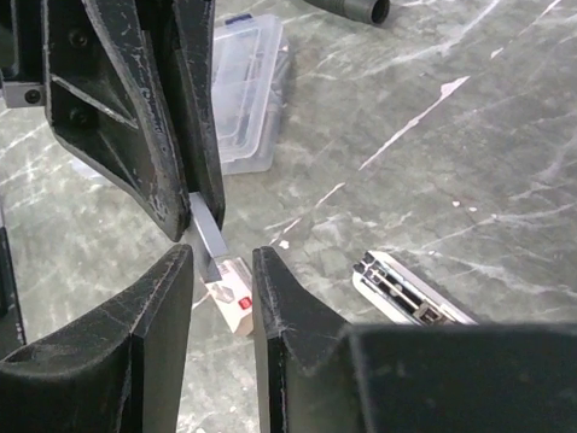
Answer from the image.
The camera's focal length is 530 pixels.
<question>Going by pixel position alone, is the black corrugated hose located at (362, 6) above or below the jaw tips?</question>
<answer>In the shot, the black corrugated hose located at (362, 6) is above the jaw tips.</answer>
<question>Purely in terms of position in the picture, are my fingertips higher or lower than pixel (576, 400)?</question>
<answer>The fingertips are higher in the picture.</answer>
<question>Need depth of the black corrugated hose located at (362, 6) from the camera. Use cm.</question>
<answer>The camera is 41.9 centimetres from the black corrugated hose located at (362, 6).</answer>
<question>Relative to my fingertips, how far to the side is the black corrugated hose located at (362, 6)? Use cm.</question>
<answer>10.1 centimetres to the right, more or less.</answer>
